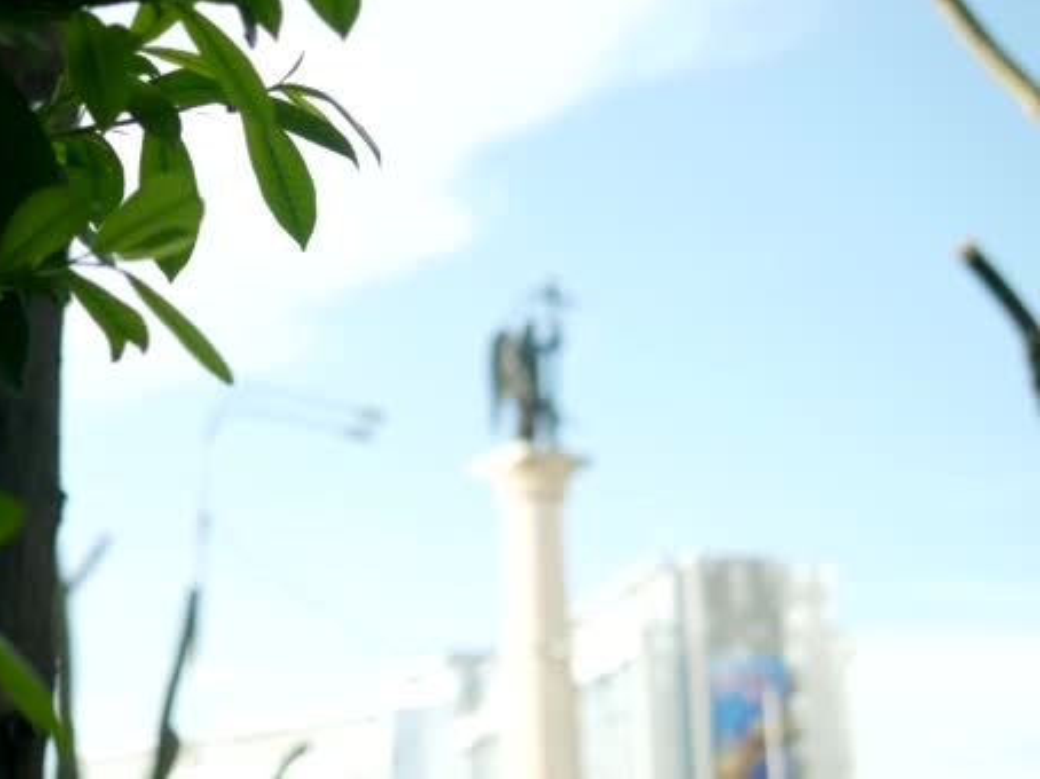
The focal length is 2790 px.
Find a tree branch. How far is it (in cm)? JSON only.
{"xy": [1006, 303], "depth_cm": 215.1}
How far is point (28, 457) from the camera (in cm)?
224.0
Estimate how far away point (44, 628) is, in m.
2.285
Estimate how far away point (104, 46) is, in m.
1.363
